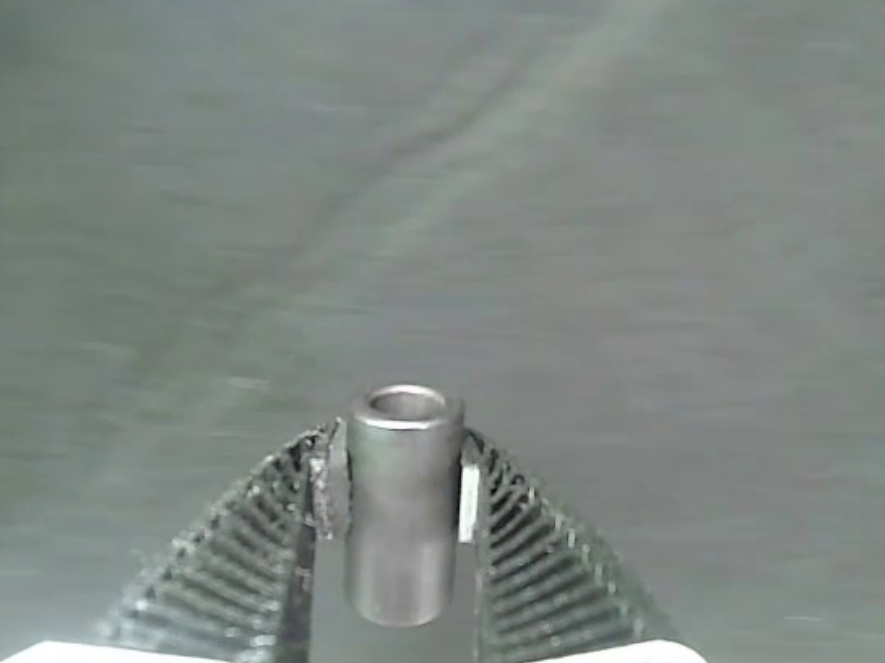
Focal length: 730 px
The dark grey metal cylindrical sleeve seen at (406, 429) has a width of 1.9 centimeters.
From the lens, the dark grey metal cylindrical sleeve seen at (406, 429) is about 11.7 centimeters away.
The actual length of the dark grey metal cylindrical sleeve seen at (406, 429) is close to 4.3 centimeters.
